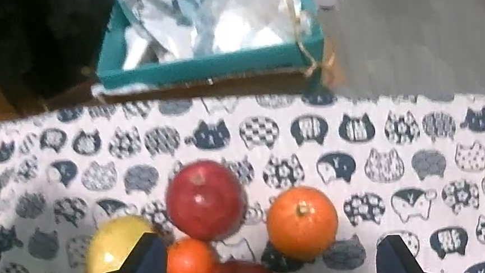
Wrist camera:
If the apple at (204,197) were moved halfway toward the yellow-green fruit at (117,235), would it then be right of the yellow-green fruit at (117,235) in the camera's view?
yes

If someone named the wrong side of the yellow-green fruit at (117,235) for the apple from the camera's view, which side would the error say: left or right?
left

